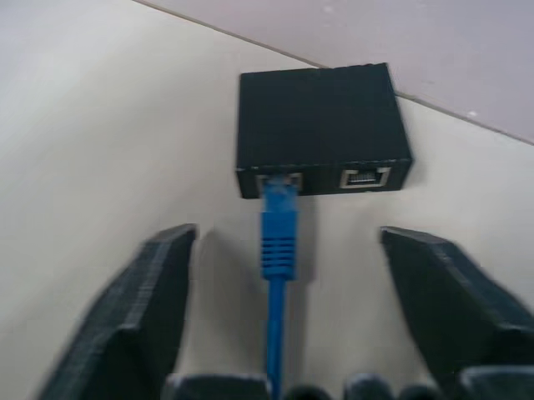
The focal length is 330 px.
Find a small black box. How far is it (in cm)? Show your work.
Pixel: (325, 125)
Opposite edges: (238, 135), (402, 126)
Apparent size = √((402 − 238)² + (135 − 126)²) = 164 px
Physical size ≈ 5.4 cm
Depth = focal length × physical size / apparent size = 330 × 5.4 / 164 = 10.9 cm
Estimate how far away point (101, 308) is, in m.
0.062
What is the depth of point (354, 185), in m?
0.112
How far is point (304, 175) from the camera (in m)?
0.107
